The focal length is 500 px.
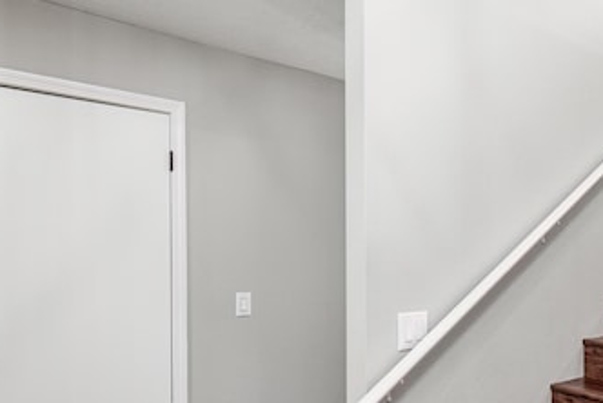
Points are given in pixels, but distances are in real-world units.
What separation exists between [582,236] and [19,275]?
7.78ft

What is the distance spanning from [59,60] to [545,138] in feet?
6.92

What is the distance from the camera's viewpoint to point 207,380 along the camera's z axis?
8.57 feet

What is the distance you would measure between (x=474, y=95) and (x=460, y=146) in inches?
8.0

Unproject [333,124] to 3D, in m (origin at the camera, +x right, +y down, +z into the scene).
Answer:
(0.22, -0.45, 3.14)

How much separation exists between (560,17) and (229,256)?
6.36 feet

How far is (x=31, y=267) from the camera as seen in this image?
238 centimetres

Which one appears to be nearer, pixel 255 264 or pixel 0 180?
pixel 0 180

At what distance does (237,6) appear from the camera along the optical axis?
242cm

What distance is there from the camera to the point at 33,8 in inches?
99.4

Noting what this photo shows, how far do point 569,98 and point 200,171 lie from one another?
180 cm

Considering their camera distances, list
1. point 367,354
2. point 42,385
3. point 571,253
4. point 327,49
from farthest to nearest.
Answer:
point 327,49 → point 42,385 → point 571,253 → point 367,354

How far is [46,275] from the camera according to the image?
94.3 inches

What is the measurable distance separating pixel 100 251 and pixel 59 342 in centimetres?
43

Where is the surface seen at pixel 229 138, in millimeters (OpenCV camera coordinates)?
(-343, -310, 2834)

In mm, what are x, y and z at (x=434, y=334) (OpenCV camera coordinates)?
(415, 415, 1462)

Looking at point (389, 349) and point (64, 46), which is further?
point (64, 46)

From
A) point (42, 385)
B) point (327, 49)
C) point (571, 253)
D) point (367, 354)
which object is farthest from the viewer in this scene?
point (327, 49)

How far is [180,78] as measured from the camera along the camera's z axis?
2762 mm

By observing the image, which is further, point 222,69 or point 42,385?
point 222,69

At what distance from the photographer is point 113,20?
2663mm

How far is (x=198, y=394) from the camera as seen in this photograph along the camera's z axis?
2583 millimetres

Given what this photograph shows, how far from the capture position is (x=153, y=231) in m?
2.61
